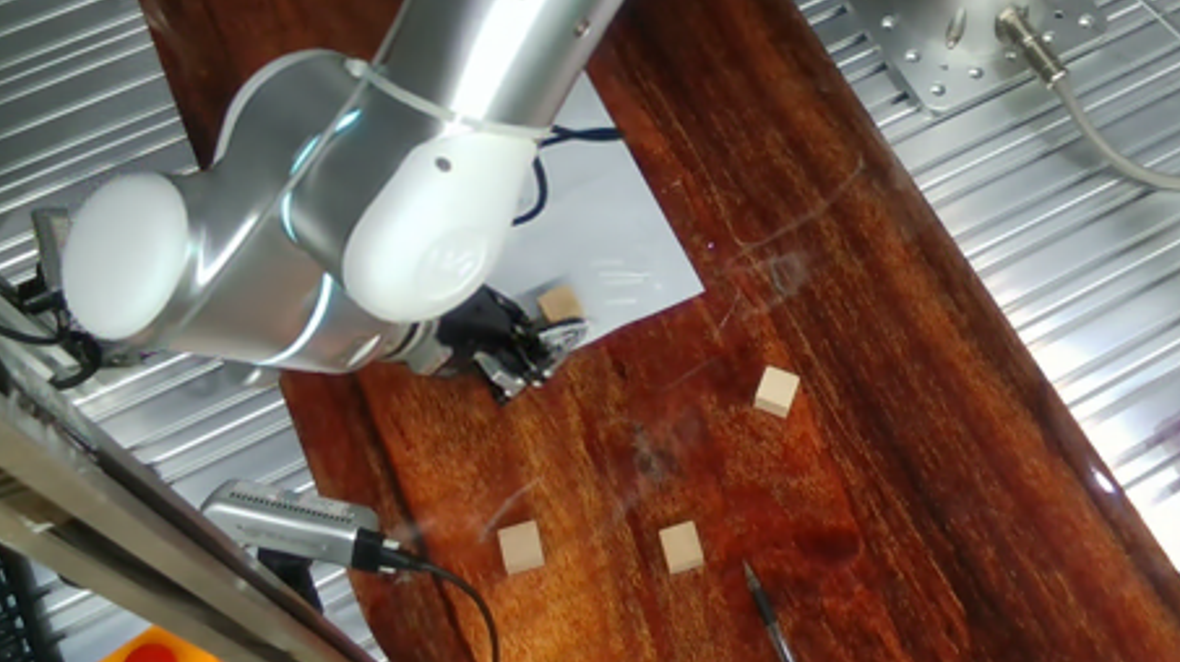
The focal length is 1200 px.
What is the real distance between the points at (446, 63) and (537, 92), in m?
0.049
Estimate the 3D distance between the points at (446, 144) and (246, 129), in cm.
13.4
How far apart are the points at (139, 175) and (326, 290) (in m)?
0.147
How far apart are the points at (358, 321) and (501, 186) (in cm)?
20.1
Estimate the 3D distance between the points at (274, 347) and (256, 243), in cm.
10.3
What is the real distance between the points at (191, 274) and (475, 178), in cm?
17.3
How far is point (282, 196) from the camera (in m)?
0.649
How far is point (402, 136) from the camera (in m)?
0.617
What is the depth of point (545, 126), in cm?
64.5
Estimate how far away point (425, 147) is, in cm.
61.2
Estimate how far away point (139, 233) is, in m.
0.636
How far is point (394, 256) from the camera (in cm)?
61.3
